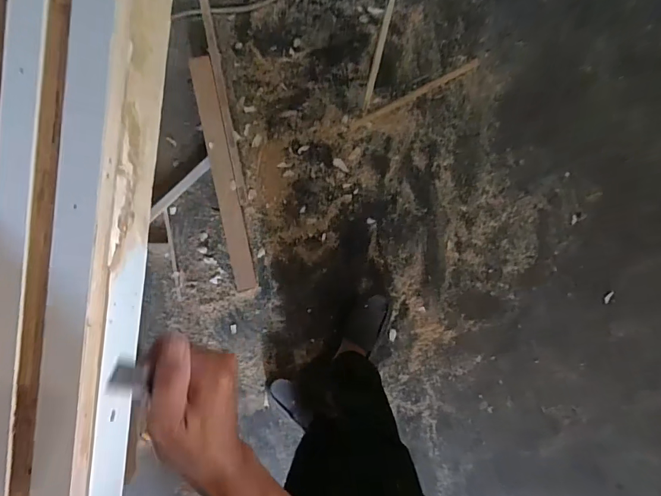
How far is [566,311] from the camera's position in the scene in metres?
1.107

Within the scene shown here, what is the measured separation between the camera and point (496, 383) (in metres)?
1.127

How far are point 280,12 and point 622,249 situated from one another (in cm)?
106.7

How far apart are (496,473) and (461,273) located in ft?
1.754

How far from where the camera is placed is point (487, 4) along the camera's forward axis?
101.5cm

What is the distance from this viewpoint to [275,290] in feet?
3.447

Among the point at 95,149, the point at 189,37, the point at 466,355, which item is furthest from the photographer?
the point at 466,355

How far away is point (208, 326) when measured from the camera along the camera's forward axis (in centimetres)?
104.0

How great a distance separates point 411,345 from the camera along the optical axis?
42.79 inches

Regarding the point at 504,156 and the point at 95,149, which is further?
the point at 504,156

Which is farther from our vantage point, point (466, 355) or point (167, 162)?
point (466, 355)

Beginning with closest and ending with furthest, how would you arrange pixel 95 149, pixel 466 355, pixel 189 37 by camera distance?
pixel 95 149 → pixel 189 37 → pixel 466 355

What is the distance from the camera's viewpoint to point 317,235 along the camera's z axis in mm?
1060

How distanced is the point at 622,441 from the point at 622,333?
31.4cm

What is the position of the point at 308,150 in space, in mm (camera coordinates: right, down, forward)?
(-57, -240, 1034)

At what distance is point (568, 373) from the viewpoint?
3.814 ft

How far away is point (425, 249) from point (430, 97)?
14.52 inches

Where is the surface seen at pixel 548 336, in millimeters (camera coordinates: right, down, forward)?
(559, 229, 1139)

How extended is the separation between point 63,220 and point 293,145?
0.877 meters

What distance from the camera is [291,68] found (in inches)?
39.86

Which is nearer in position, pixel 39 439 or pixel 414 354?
pixel 39 439

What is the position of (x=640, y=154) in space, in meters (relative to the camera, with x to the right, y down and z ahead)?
(0.768, -0.233, 1.123)

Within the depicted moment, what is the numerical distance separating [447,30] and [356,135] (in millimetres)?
323
